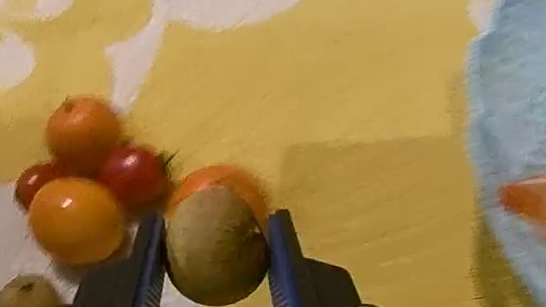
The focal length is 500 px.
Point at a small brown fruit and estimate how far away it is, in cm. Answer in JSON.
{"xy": [218, 256], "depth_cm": 11.2}
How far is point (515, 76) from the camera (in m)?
0.180
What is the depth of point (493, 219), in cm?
12.6
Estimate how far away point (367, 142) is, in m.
0.224
